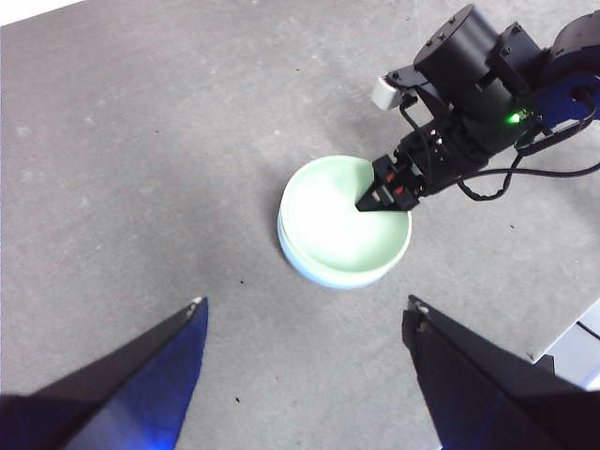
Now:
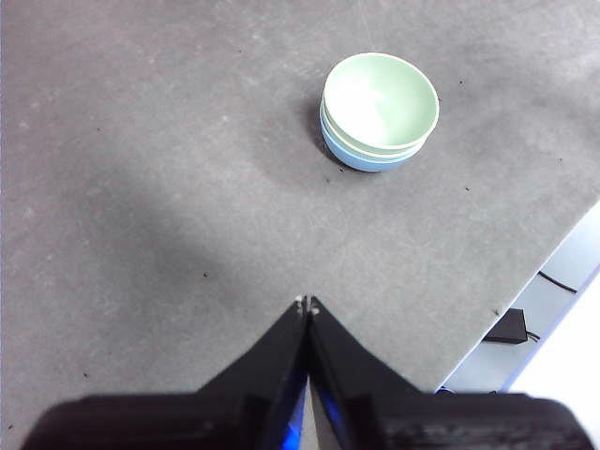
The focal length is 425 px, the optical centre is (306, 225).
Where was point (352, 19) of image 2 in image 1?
[410, 47]
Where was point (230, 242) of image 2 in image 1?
[269, 252]
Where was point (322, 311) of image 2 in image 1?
on the gripper
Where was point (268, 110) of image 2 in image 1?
[319, 128]
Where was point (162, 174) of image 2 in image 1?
[212, 180]
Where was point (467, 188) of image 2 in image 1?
[512, 226]
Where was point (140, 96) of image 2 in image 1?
[199, 103]
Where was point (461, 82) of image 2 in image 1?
hidden
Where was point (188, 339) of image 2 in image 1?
[219, 343]
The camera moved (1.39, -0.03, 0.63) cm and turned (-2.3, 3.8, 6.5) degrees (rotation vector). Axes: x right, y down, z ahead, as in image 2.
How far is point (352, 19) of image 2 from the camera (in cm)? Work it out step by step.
Same point in image 1: (410, 47)
Lens distortion: small
Corrected for the turn = (410, 47) rotated by (2.3, -3.8, -6.5) degrees = (360, 20)
Disparity in x = 360 − 352 = 8 px, too small to triangulate
Depth by eye ≈ 69.4 cm
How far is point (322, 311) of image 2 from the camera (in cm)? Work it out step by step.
Same point in image 1: it moves with the camera, so can't triangulate
Depth by eye ≈ 12.2 cm
